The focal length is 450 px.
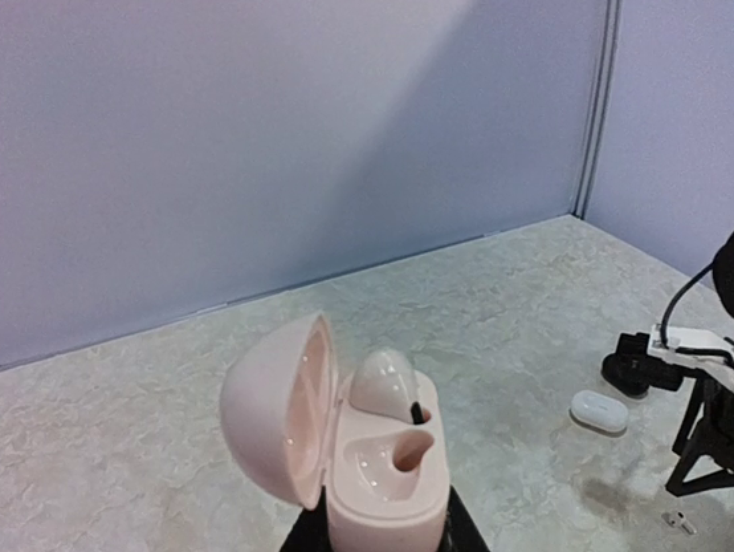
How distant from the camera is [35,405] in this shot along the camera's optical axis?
405 millimetres

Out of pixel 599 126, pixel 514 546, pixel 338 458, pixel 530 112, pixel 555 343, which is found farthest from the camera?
pixel 599 126

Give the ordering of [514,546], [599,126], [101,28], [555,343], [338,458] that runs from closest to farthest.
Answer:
[338,458], [514,546], [101,28], [555,343], [599,126]

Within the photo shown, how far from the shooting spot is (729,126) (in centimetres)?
60.1

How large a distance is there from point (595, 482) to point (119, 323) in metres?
0.584

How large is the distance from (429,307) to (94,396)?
43.5 cm

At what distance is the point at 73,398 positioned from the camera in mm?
422

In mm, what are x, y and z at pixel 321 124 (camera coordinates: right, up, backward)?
(-60, 197, -565)

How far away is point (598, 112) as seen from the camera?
2.743 feet

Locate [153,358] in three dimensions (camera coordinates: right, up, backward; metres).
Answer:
(-0.255, -0.098, -0.491)

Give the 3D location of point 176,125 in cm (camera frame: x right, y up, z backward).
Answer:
(-22.0, 17.2, -47.1)

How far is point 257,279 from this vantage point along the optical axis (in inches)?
24.44

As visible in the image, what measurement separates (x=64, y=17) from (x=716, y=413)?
66.8 centimetres

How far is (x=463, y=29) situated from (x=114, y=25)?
1.574ft

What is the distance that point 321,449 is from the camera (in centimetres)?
7.7

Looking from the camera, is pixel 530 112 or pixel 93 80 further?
pixel 530 112

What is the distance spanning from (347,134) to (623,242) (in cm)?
59.5

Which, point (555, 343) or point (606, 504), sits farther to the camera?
point (555, 343)

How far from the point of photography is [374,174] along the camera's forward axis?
64.4cm

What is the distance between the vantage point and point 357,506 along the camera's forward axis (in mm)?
66

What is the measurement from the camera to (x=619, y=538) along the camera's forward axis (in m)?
0.302

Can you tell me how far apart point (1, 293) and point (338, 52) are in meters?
0.523
